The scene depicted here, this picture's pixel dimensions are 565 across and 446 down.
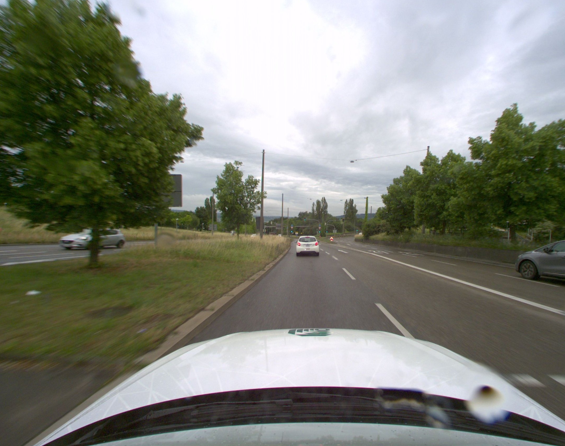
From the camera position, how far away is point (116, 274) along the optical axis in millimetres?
7633

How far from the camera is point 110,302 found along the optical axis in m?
5.19

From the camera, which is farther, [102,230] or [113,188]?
[102,230]

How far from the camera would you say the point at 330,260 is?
49.6ft

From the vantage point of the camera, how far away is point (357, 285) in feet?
24.0

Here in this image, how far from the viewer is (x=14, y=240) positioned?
22.9 metres

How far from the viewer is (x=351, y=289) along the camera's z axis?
22.3ft

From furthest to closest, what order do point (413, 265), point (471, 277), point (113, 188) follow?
1. point (413, 265)
2. point (471, 277)
3. point (113, 188)

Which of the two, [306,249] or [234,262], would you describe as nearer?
[234,262]

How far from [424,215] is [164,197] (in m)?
24.9

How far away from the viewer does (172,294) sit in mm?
5833

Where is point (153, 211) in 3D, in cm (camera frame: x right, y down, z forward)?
(-449, -39, 947)

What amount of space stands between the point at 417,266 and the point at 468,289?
5.52m

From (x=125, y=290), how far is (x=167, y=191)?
396 cm

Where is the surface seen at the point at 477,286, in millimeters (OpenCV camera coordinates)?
(5850, 1864, 7056)

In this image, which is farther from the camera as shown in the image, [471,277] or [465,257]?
[465,257]

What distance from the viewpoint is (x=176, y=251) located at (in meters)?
13.1

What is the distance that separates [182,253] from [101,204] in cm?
600

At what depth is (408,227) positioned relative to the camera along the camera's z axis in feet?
120

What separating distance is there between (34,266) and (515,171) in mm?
22350

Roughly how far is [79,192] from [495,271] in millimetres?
15752

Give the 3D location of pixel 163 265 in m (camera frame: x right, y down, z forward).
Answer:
(-4.53, 1.62, 10.22)

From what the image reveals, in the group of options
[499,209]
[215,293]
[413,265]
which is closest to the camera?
[215,293]
